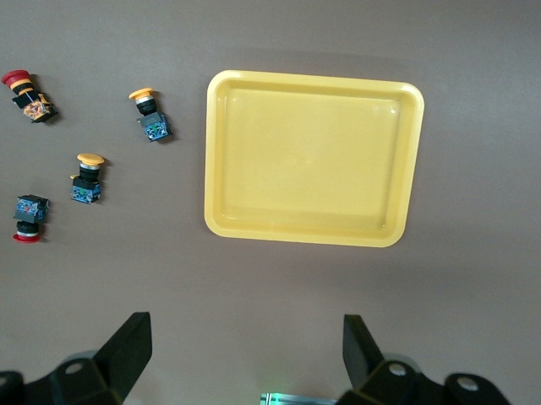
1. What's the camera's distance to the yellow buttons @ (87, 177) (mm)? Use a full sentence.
Relative to the camera, the yellow buttons @ (87, 177) sits at a depth of 533mm.
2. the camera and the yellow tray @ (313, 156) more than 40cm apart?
yes
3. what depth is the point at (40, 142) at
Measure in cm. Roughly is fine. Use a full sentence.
Seen from the camera, the point at (40, 142) lies at a depth of 55cm.
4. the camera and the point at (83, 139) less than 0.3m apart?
no
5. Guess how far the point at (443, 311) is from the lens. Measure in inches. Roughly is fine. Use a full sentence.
The camera sees the point at (443, 311) at a depth of 24in.
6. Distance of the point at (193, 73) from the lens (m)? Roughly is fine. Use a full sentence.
The distance from the camera to the point at (193, 73) is 0.52m.
